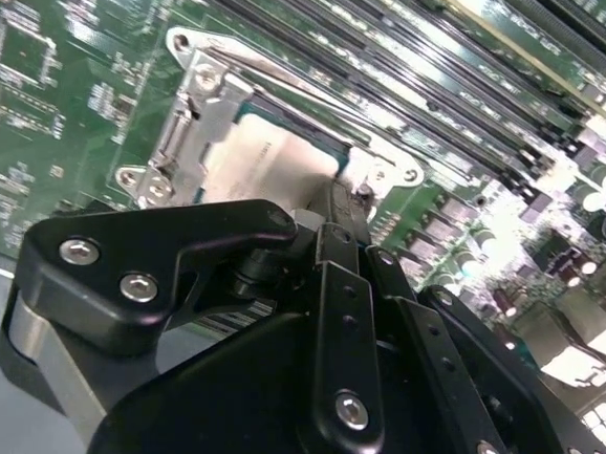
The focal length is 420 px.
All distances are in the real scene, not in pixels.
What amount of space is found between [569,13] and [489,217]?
0.253ft

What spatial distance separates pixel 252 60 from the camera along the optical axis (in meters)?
0.14

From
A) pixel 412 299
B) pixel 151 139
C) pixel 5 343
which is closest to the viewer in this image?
pixel 5 343

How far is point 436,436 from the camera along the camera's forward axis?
0.07 metres

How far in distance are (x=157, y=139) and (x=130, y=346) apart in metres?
0.10

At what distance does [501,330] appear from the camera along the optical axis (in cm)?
19.7

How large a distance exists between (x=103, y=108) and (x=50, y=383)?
0.362 ft

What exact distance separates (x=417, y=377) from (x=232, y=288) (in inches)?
1.98

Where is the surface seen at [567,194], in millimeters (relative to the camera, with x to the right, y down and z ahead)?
(107, -13, 165)

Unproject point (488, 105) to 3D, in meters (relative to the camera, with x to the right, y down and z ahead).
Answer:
(0.066, -0.043, 0.147)

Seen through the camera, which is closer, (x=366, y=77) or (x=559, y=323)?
(x=366, y=77)

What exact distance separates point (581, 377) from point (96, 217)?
199 mm

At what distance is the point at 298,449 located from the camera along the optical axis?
0.06 meters

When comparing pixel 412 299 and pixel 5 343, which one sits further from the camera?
pixel 412 299

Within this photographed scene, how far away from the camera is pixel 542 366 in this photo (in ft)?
0.57

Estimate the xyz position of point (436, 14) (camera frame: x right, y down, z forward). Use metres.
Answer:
(0.043, -0.068, 0.132)

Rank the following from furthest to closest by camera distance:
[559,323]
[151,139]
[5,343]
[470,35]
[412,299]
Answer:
[559,323], [151,139], [470,35], [412,299], [5,343]

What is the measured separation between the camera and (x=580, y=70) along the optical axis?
141mm

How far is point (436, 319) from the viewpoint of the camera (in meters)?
0.10

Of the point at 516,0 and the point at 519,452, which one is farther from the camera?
the point at 516,0

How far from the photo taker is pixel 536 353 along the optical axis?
0.18 meters

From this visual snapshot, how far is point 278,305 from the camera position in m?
0.11
